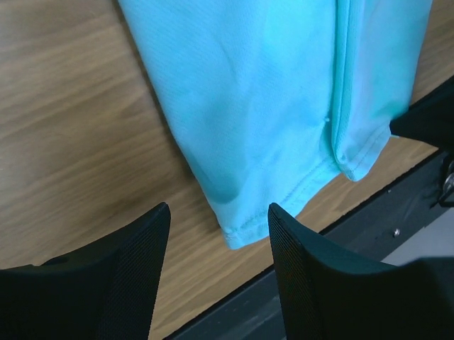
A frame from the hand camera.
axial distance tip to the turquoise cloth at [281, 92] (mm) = 60
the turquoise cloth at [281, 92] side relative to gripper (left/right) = right
